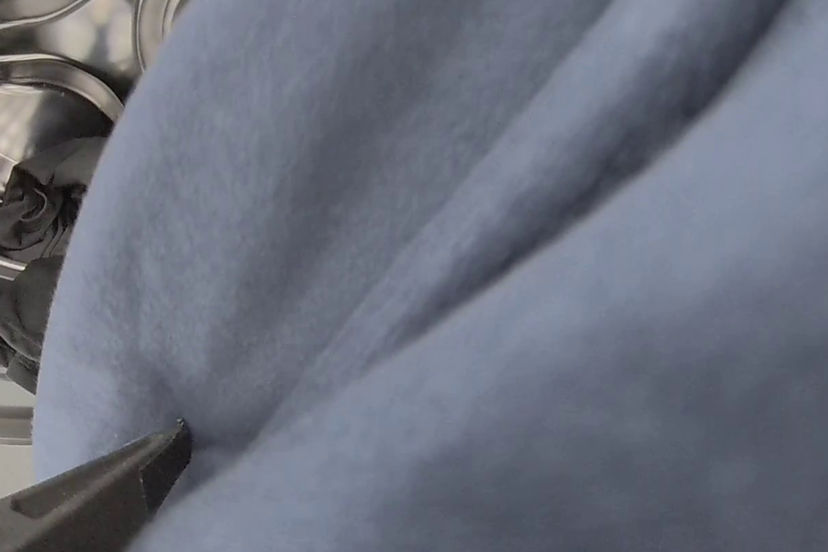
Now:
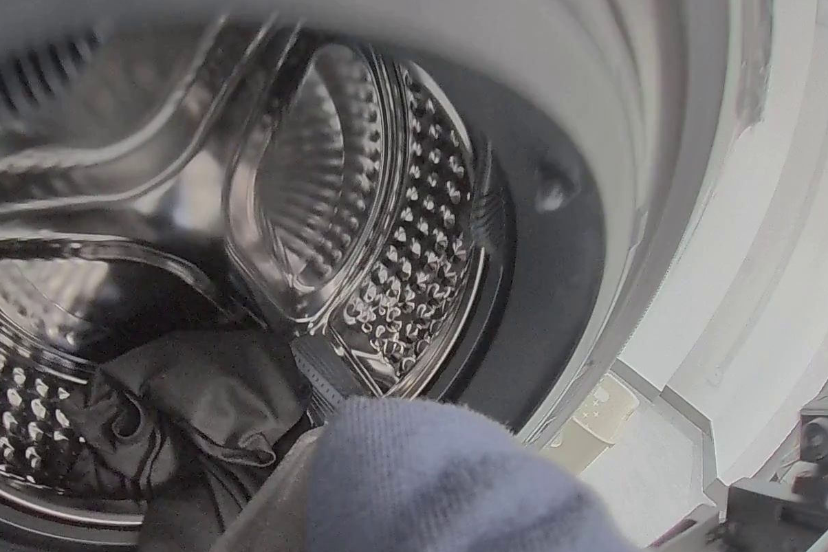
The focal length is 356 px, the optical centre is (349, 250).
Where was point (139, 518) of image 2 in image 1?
[25, 262]
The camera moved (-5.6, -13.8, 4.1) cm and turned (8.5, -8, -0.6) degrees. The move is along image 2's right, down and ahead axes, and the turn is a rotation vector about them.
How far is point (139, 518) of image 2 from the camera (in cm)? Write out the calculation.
In image 1: (25, 262)
Lens distortion: too large to triangulate
Estimated depth: about 17.4 cm
